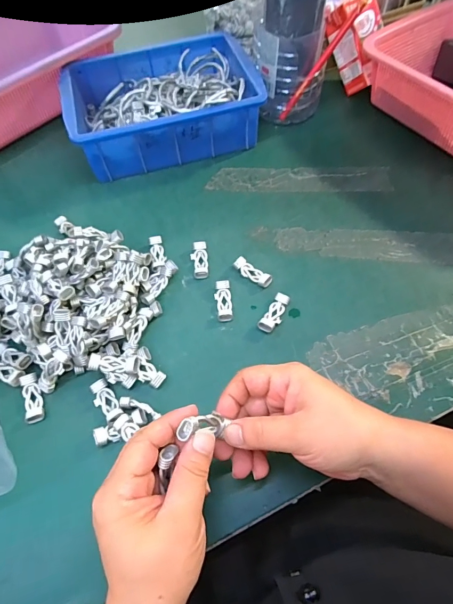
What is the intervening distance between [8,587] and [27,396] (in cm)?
13.9

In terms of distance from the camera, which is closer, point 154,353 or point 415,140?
point 154,353

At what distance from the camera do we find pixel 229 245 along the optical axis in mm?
400

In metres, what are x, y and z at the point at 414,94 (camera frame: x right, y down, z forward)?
(0.234, -0.257, 0.432)

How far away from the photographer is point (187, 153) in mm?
455

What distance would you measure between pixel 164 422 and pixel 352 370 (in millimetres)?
185

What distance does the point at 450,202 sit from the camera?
1.359ft

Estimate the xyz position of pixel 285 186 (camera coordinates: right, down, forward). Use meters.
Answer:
(0.075, -0.147, 0.442)

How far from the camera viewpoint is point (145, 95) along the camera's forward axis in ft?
1.428

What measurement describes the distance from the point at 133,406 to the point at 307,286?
0.692 feet

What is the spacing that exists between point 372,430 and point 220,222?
28.0 centimetres

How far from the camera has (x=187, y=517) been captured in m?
0.200

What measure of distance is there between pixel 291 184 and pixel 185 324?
0.756 feet

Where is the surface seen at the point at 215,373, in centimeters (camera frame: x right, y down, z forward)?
(-1.1, 6.7, 32.9)

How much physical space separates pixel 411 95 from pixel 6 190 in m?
0.535

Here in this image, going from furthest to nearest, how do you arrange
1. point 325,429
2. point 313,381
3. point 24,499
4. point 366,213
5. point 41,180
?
point 41,180
point 366,213
point 24,499
point 313,381
point 325,429

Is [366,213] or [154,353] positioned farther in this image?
[366,213]

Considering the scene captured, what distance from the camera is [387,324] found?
13.53 inches

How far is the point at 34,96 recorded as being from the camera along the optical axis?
19.20 inches

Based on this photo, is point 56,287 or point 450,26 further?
point 450,26

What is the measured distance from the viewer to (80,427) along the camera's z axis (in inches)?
12.22

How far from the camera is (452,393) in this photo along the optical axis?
31.0 centimetres

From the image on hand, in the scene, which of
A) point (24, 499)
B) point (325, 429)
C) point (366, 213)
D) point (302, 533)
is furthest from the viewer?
point (366, 213)
